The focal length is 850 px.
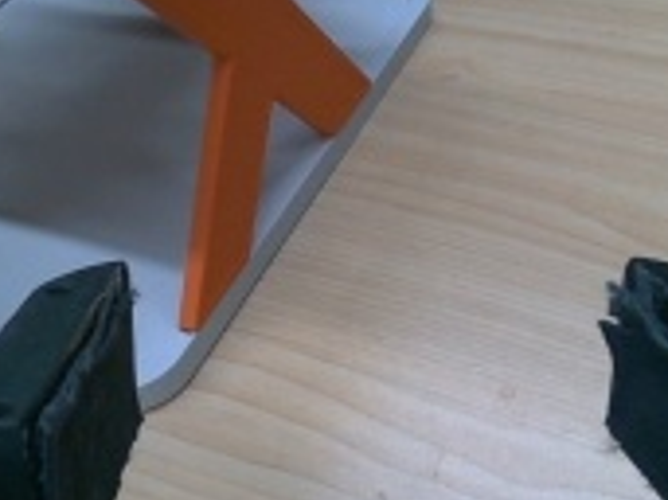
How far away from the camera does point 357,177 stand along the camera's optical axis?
13.56 inches

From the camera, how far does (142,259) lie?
0.32 meters

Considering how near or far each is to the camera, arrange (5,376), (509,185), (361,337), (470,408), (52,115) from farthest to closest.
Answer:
1. (52,115)
2. (509,185)
3. (361,337)
4. (470,408)
5. (5,376)

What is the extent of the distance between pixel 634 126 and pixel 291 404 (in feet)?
0.59

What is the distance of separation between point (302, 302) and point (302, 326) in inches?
0.42

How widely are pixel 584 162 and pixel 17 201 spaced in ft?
0.76

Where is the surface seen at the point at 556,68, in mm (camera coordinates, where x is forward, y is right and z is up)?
(374, 97, 79)

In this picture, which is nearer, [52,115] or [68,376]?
[68,376]

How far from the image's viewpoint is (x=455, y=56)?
1.279 feet

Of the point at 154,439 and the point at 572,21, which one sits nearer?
the point at 154,439

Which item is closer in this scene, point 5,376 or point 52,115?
point 5,376

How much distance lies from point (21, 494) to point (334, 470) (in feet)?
0.66

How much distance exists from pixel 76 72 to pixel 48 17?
0.06m

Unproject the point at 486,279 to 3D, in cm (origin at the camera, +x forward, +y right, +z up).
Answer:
(30.2, 5.3, -1.0)

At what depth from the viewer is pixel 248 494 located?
258mm

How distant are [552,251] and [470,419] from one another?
75mm

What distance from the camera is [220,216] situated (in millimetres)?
280

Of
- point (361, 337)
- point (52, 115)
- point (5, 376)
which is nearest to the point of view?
point (5, 376)

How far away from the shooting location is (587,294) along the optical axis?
0.958ft

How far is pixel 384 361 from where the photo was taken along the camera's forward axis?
28.4 centimetres

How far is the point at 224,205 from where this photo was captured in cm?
27.9

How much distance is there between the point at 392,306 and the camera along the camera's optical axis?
29.9cm

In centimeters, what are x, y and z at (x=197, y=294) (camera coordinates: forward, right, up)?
(28.1, -4.6, -1.5)
